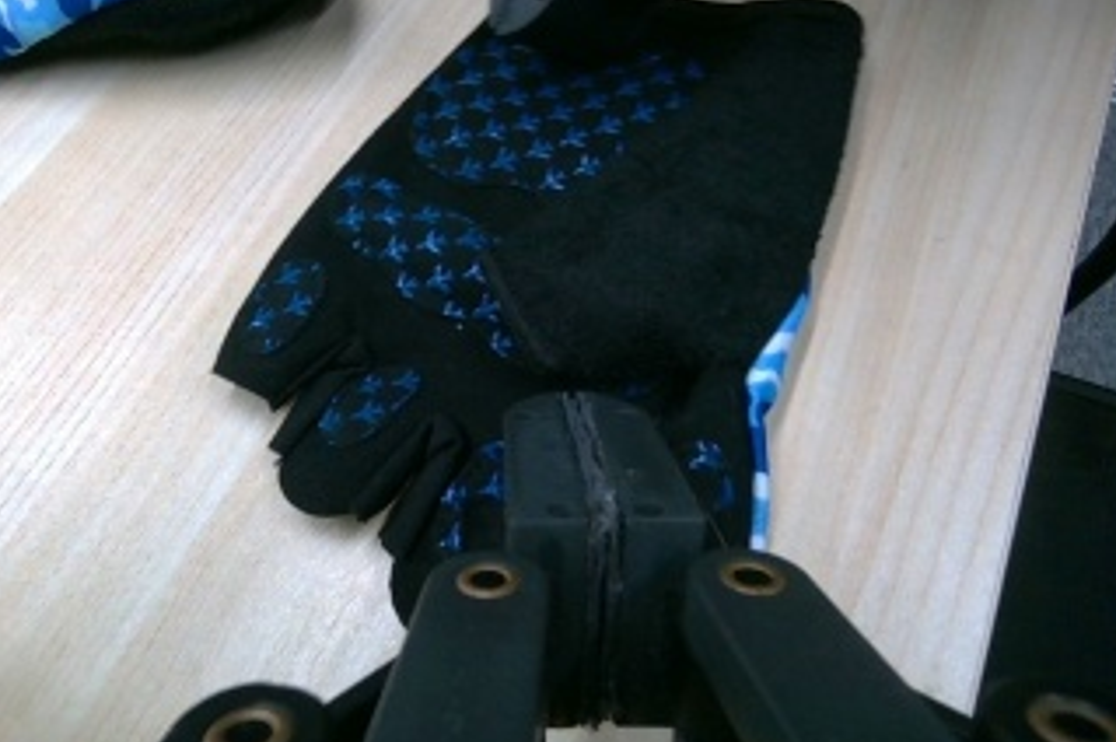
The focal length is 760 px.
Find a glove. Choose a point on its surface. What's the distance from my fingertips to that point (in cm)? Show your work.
Where the fingertips would meet: pixel (579, 446), depth: about 11.2 cm
Glove: pixel (554, 239), depth: about 12.1 cm
Ahead = object depth - fingertip depth = 12.1 - 11.2 = 0.9 cm
Right of the fingertips: about -0.3 cm
Down from the fingertips: about -3.2 cm
Straight-line distance = sqrt(ahead^2 + right^2 + down^2) = sqrt(0.9^2 + (-0.3)^2 + (-3.2)^2) = 3.3 cm
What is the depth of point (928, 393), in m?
0.117
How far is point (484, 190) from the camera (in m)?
0.129
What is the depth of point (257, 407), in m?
0.127
